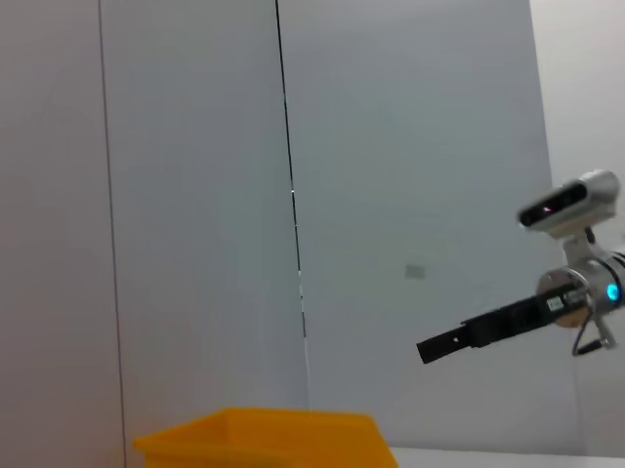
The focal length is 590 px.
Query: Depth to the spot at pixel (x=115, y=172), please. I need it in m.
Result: 0.662 metres
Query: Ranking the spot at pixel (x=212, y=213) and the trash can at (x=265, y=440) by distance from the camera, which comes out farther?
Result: the spot at pixel (x=212, y=213)
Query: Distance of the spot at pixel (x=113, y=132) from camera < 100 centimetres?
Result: yes
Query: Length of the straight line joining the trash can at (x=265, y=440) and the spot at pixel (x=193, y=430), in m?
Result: 0.076 metres
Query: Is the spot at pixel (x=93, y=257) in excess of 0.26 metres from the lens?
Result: yes
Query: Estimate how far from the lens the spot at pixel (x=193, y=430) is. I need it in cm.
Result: 62.5 centimetres
